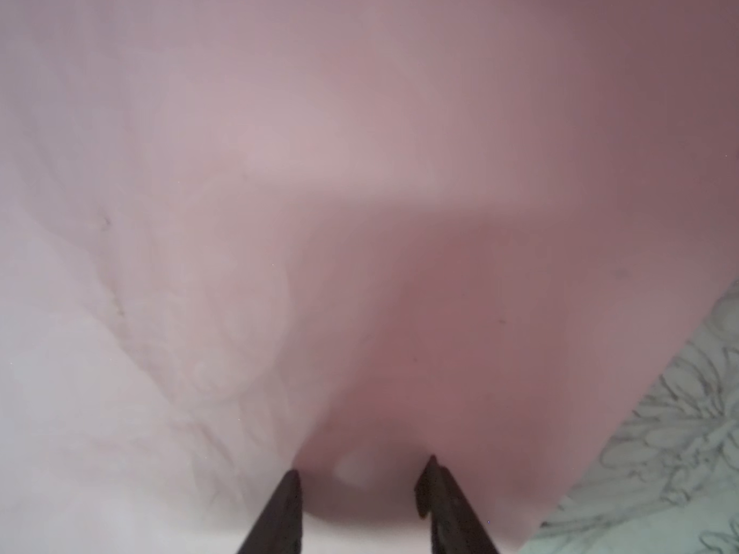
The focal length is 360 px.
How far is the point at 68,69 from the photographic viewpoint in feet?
0.225

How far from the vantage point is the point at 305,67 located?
0.071 meters

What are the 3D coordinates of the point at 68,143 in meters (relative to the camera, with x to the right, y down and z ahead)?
(-0.059, -0.025, 0.071)

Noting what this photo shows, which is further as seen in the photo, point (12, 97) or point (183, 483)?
point (183, 483)

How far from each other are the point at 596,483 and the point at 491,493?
0.027 meters

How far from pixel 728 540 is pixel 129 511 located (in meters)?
0.161

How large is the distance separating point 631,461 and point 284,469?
91mm

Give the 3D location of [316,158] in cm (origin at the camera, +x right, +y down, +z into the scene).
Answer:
(-1.1, -2.3, 7.5)

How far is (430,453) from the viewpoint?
0.093 m

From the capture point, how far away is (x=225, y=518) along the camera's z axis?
0.096 m

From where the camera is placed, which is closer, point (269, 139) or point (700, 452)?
point (269, 139)

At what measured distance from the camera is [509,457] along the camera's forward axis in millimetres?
93

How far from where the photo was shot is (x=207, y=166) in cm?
7.3

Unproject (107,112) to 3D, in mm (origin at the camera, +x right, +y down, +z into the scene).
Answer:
(-51, -30, 70)

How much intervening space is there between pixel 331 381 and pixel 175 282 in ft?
0.134

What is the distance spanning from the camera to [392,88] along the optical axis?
7.5 centimetres

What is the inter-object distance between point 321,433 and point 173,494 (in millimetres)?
41

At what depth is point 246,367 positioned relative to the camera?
8.5cm

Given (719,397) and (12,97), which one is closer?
(12,97)

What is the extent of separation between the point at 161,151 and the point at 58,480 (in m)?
0.082

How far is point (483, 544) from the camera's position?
6.8cm
